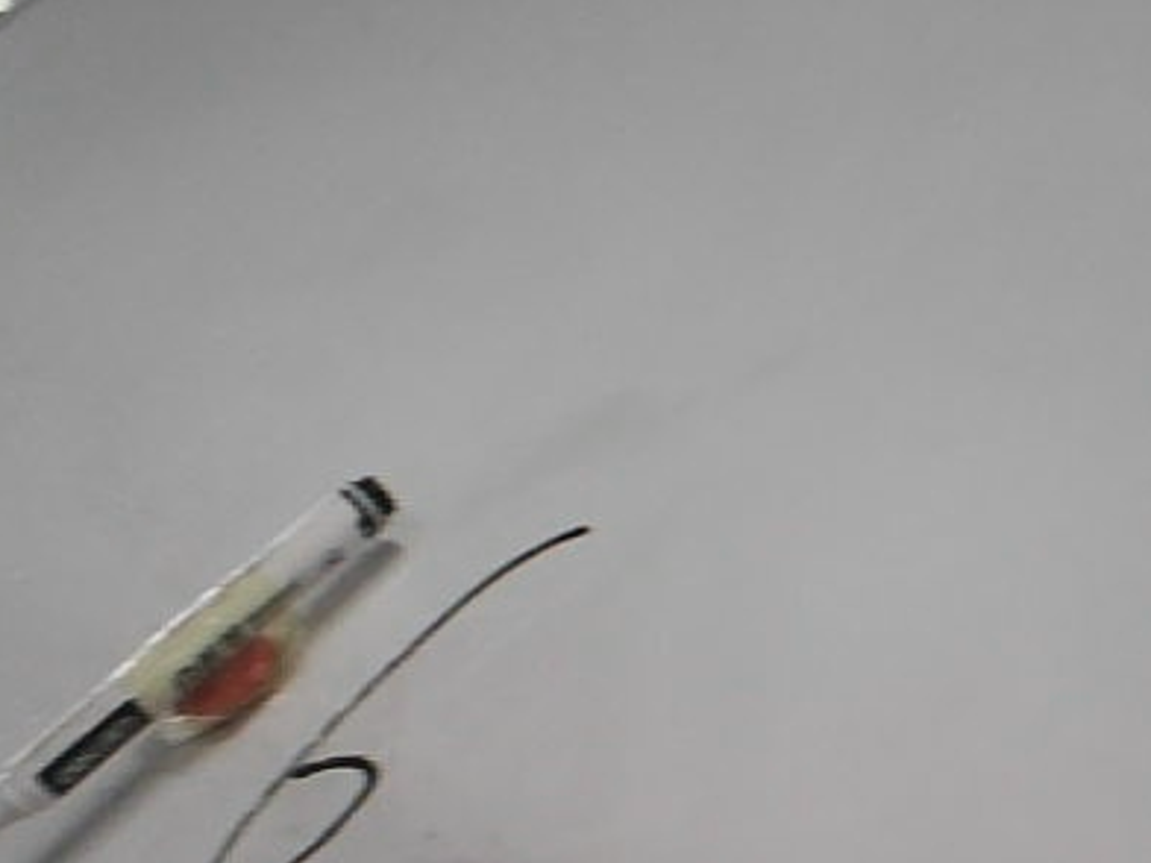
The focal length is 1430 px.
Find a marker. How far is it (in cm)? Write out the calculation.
Position in the image: (207, 667)
Opposite edges: (18, 818), (393, 516)
Apparent size = sqrt((393 - 18)^2 + (818 - 516)^2) = 481 px
Actual size ≈ 11.9 cm
Distance = focal length * actual size / apparent size = 1430 * 11.9 / 481 = 35.4 cm
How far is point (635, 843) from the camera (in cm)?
30.8
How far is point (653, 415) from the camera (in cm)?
39.3
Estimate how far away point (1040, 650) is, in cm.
29.6
